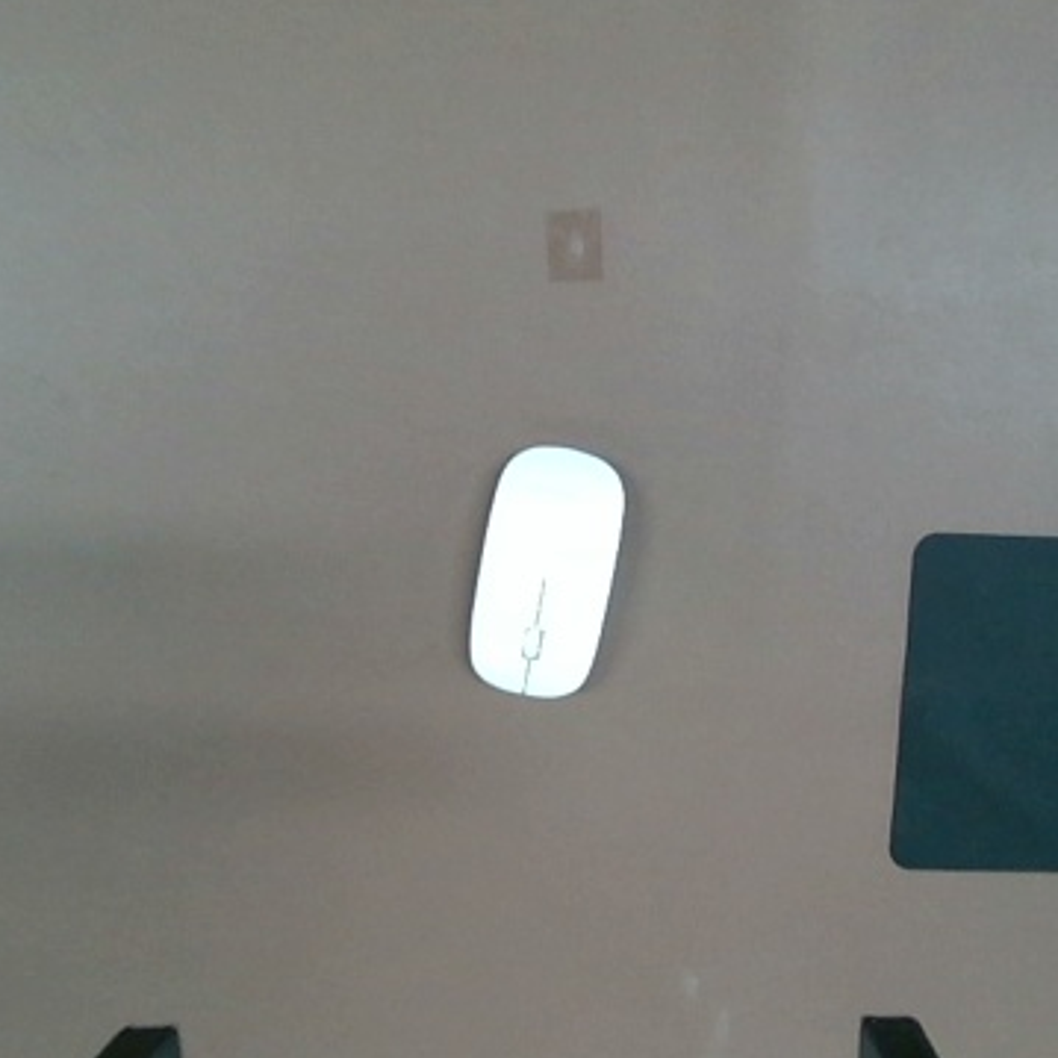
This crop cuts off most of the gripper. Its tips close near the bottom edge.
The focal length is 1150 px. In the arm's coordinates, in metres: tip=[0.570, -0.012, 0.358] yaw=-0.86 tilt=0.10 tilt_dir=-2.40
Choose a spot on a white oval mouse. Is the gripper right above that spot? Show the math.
White oval mouse: at (552, 531)
Spot straight below the gripper: (573, 598)
Gap right in the picture ≈ -0.008 m
Gap up in the picture ≈ 0.031 m
Picture right, in the arm's axes = (cos(yaw), sin(yaw)) = (cos(-0.86), sin(-0.86)) = (0.652, -0.758)
Picture up, in the arm's axes = (-sin(yaw), cos(yaw)) = (0.758, 0.652)
Move = gap right × picture right + gap up × picture up = -0.008 × (0.652, -0.758) + 0.031 × (0.758, 0.652) = (0.018, 0.026) m
Target = tip + move = (0.570, -0.012) + (0.018, 0.026) = (0.588, 0.014) m
Length of the move = √(0.018² + 0.026²) = 0.032 m
Lined up (within 0.02 m)? 0.032 ≥ 0.02, so no
